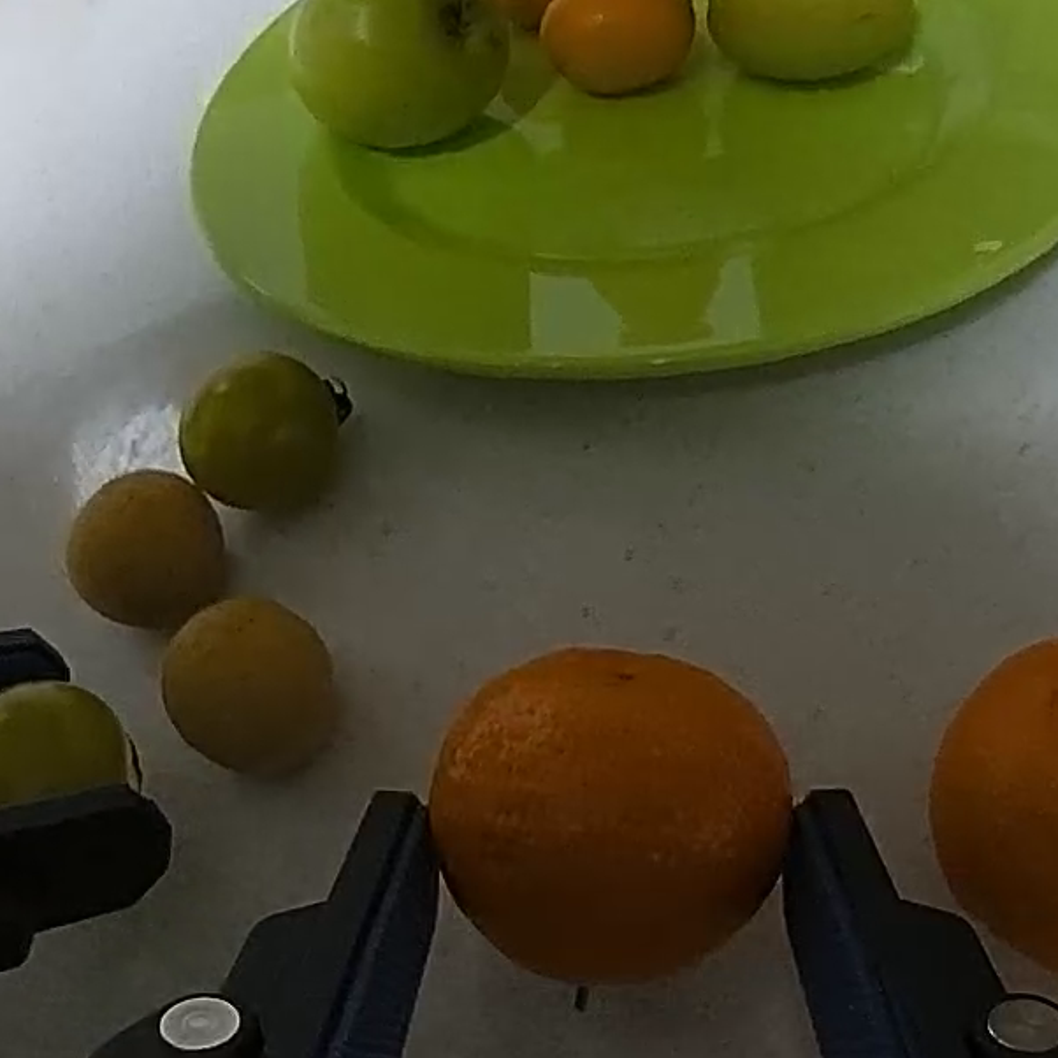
From the camera's viewpoint, should the small green fruit seen at [34, 739] be moved left or right to close the sideways gap to the large orange seen at [612, 814]? right
For a narrow frame that holds only half the photo, right or left, which half should go in so the part of the green plate seen at [1014, 197] is excluded? left
In the camera image, the small green fruit seen at [34, 739] is absent from which side of the large orange seen at [612, 814]: left or right? right
